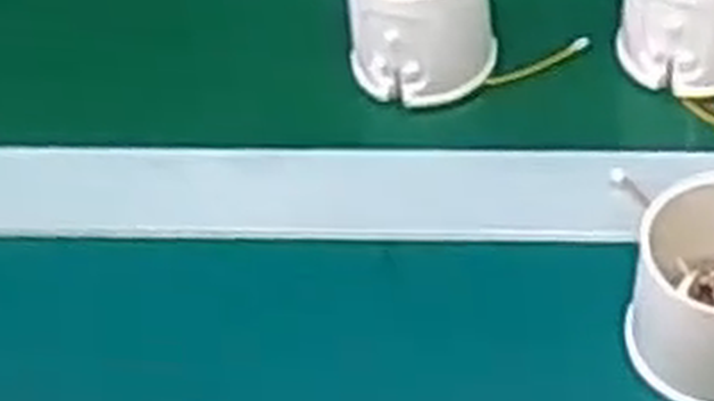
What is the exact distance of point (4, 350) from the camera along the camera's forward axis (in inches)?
17.91

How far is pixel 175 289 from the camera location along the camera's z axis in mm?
474

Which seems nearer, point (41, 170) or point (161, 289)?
point (161, 289)

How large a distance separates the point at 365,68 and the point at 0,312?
0.159 m

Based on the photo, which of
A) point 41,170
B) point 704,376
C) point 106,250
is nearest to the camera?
point 704,376

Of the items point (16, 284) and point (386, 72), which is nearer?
point (16, 284)

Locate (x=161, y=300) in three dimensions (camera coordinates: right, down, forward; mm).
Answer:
(-64, 33, 473)

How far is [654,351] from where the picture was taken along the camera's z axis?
441mm

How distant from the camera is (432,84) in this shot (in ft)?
1.704

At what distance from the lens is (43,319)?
46.2 centimetres

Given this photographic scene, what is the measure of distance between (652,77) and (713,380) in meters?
0.136

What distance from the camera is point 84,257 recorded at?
1.556ft

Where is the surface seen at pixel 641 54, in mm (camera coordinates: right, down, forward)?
(104, -54, 519)

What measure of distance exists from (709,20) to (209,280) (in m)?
0.196

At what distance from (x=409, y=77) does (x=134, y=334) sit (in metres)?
0.136

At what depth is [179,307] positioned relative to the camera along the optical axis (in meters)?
0.472

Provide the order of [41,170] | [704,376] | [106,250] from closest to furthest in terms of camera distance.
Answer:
[704,376], [106,250], [41,170]

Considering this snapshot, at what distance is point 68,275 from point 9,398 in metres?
0.045

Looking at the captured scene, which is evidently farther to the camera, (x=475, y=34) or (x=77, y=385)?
(x=475, y=34)

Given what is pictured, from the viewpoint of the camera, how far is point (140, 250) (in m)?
0.482

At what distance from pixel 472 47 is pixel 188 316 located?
143mm

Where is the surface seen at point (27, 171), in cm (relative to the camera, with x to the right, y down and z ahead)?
(-14.5, -1.3, 63.7)

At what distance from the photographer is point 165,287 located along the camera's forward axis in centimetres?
47.5
